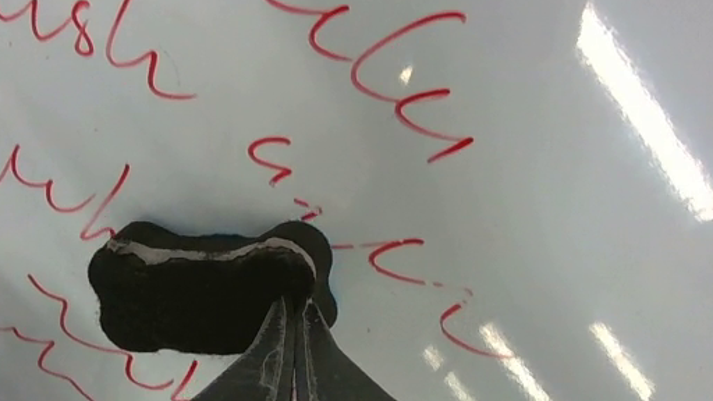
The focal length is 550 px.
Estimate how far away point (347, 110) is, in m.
0.14
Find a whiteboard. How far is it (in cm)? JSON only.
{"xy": [495, 95], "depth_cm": 13.0}
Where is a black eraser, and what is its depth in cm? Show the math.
Location: (198, 294)
Endpoints: (212, 236), (212, 352)
Apparent size = 352 - 236 = 116 px
Real size: about 3.7 cm
Distance = focal length * real size / apparent size = 550 * 3.7 / 116 = 17.5 cm
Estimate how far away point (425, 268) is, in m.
0.15
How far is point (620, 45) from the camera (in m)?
0.12
